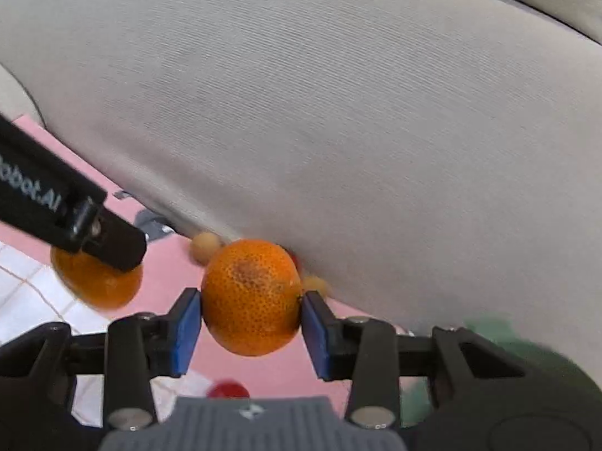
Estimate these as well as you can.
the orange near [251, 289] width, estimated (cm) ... 3.3
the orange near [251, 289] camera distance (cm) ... 13.1
